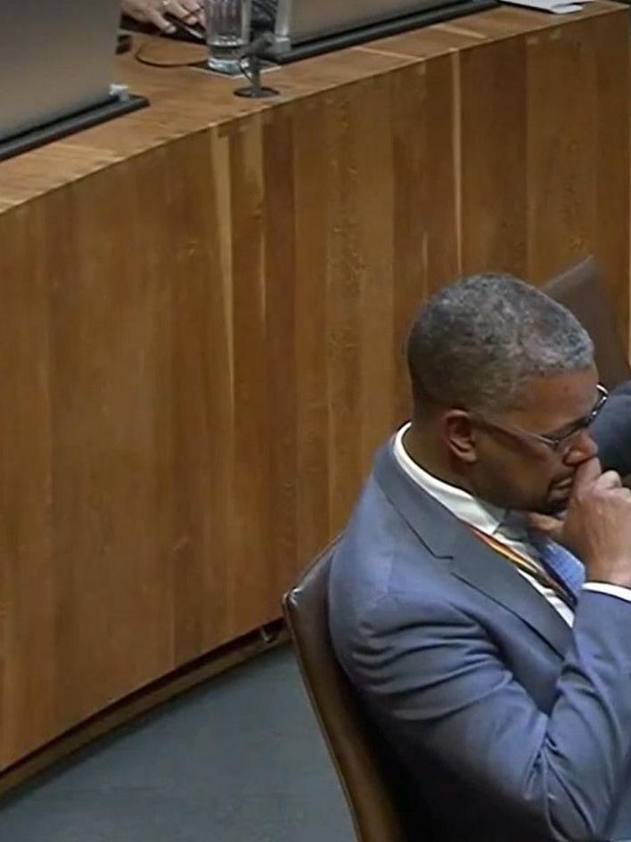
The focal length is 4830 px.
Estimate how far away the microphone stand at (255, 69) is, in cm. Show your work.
Endpoints: (256, 34), (256, 98)
Real size: about 11.6 cm
Size in pixels = 98 - 34 = 64 px
Depth = focal length * real size / size in pixels = 4830 * 11.6 / 64 = 875.4 cm
